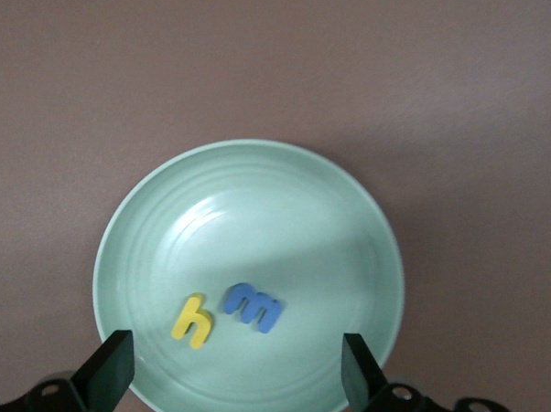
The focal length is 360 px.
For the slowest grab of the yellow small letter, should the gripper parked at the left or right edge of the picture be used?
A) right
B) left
A

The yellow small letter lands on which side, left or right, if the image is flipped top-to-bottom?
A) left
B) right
A

